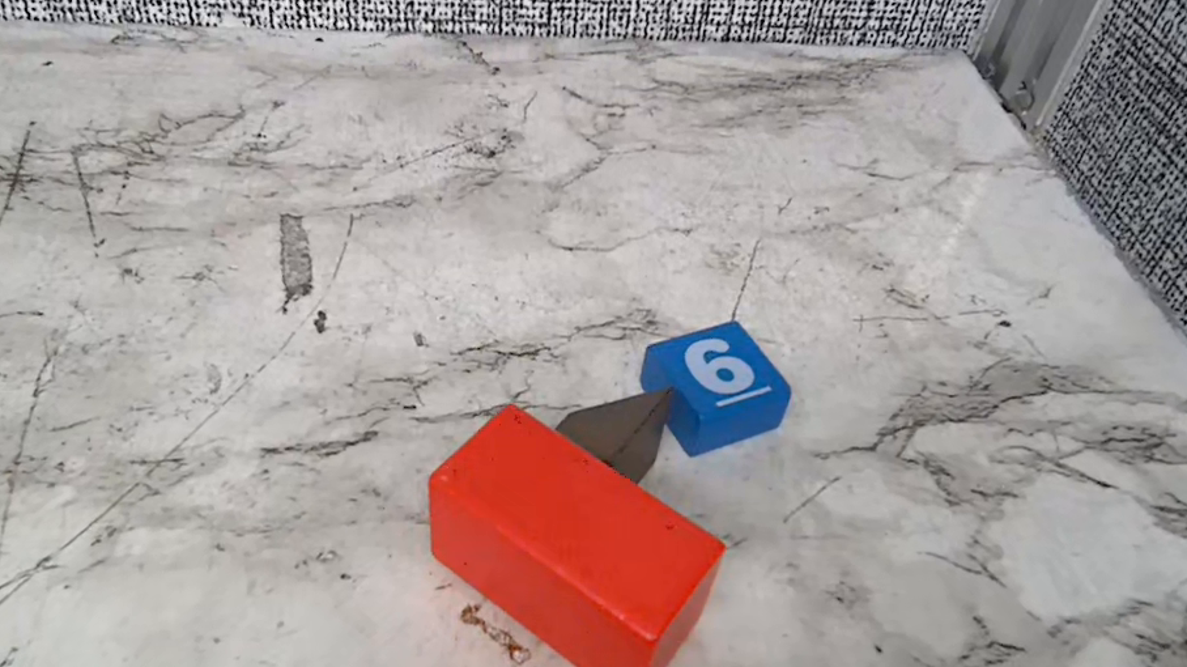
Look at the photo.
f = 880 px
Q: Which side of the orange block at (547, 530) would I tap, right or left as seen in the image, to move it closer to the light blue block at (730, 389)?
A: left
Q: If the light blue block at (730, 389) and the orange block at (547, 530) swapped places, would the light blue block at (730, 389) end up farther right in the picture?
A: no
